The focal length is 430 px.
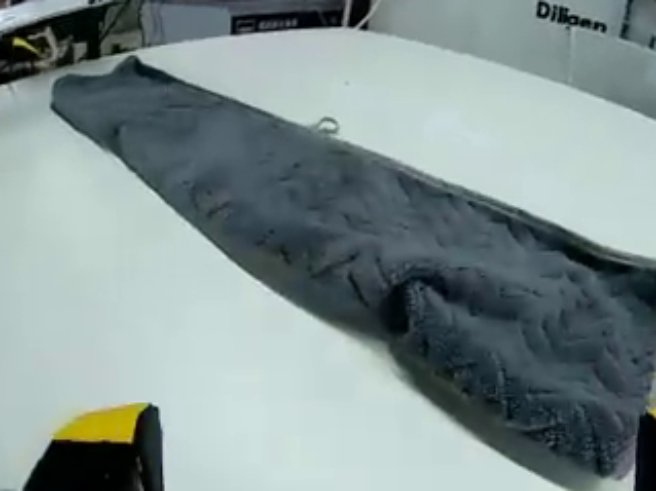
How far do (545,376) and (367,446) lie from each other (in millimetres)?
87

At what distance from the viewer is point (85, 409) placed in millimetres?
170

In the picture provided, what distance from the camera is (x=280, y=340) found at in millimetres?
220

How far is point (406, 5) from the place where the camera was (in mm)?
2634

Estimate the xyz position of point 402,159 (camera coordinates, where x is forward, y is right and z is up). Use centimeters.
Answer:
(41.6, 7.2, 8.5)

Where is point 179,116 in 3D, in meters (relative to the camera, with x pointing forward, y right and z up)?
(0.414, -0.156, 0.128)

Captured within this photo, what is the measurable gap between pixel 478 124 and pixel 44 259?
51.9 centimetres

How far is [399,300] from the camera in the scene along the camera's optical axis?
0.212 m

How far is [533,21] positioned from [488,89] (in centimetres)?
218.3

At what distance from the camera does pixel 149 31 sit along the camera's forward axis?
257.9cm

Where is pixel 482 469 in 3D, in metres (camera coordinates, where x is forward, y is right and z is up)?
(0.160, 0.062, -0.098)

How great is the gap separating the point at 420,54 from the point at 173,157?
801mm

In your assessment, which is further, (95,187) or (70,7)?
(70,7)

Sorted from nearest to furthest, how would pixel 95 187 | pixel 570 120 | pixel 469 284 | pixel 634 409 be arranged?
pixel 634 409 → pixel 469 284 → pixel 95 187 → pixel 570 120

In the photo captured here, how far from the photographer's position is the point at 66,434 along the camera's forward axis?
82 millimetres

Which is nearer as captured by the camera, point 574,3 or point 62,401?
point 62,401

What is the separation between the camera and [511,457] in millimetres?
164

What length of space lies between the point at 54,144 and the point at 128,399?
345 mm

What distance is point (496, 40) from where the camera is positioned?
2.466m

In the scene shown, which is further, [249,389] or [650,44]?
[650,44]

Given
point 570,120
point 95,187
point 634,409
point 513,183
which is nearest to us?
point 634,409

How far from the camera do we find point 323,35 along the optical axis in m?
1.064

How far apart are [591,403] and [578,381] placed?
0.019 metres
